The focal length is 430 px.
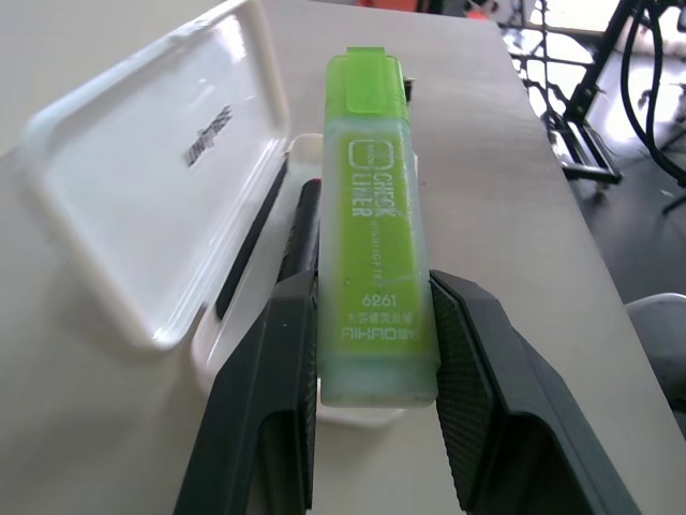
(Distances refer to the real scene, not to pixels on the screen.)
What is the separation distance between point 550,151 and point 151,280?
30.5 centimetres

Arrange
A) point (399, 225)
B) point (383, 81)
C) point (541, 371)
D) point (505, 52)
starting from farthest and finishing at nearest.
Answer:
1. point (505, 52)
2. point (383, 81)
3. point (399, 225)
4. point (541, 371)

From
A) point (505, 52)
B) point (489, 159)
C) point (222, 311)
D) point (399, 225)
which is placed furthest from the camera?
point (505, 52)

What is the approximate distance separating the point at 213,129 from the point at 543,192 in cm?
21.5

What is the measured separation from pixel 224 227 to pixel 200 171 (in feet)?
0.105

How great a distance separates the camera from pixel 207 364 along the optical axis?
6.54 inches

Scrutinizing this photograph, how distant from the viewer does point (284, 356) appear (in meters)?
0.065

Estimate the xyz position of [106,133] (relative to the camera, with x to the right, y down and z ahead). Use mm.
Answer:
(-74, -40, 133)

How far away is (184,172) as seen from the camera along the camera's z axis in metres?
0.175

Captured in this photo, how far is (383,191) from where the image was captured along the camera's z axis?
10.2cm

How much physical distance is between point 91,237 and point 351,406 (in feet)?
0.325

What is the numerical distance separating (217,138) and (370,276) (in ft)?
0.470

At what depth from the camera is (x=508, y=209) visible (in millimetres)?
264

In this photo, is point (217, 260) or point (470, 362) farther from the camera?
point (217, 260)

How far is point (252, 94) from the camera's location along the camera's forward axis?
0.797 ft

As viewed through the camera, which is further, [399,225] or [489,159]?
[489,159]

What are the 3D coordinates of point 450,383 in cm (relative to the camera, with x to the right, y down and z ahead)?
(1.9, 2.2, 7.4)

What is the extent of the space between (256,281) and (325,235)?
0.376ft

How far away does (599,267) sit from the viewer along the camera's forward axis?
0.748ft

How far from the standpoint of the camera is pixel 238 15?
219 mm

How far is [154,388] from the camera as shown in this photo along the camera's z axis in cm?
15.8

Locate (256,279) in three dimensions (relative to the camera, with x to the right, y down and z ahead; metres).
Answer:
(-0.041, 0.010, 0.206)

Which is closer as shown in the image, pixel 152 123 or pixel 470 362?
pixel 470 362
